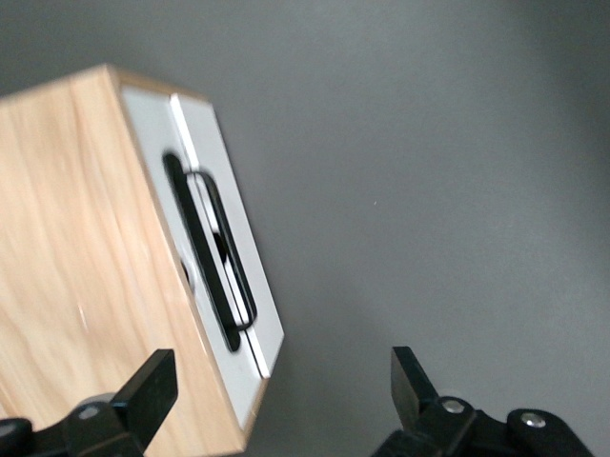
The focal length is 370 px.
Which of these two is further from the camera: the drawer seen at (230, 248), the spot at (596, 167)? spot at (596, 167)
